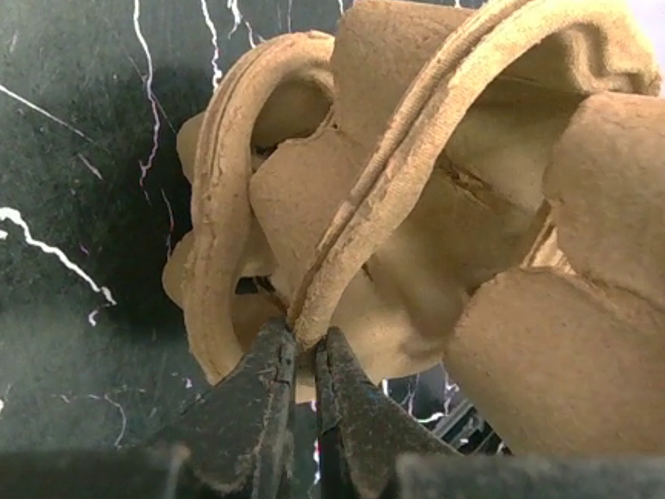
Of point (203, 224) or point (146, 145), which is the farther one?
point (146, 145)

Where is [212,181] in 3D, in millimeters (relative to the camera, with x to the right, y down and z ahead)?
(-28, -16, 157)

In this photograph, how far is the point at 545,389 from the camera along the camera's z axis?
106 millimetres

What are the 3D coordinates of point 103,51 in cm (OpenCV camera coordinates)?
(-6.5, -5.6, 18.6)

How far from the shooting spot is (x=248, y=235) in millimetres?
160

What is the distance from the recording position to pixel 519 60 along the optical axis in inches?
4.95

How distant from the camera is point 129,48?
0.631ft

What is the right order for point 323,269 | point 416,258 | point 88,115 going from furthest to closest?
point 88,115, point 416,258, point 323,269

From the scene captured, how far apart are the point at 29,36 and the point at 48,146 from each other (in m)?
0.029

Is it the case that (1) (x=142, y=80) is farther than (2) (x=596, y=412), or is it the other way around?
(1) (x=142, y=80)

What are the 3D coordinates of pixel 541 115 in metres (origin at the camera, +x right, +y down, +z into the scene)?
(0.041, -0.026, 0.132)

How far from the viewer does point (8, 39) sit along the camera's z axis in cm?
16.5

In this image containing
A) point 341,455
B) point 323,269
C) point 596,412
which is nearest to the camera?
point 341,455

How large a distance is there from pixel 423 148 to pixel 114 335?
0.130 meters

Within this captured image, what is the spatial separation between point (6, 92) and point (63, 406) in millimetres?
89

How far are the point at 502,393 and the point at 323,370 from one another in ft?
0.101

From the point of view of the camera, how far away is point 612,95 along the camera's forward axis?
108 millimetres

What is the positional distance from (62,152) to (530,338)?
135 millimetres

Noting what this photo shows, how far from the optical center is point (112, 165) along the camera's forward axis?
0.634ft

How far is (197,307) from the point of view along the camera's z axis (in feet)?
0.526

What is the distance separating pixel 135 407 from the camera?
0.694ft

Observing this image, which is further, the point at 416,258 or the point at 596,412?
the point at 416,258

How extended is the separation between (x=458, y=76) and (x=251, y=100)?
68 millimetres
